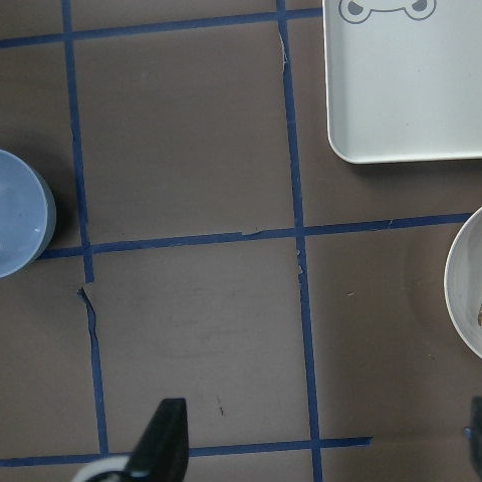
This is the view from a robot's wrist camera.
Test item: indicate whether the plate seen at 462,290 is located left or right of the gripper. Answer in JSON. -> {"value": "right"}
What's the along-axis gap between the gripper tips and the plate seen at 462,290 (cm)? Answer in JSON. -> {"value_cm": 34.4}
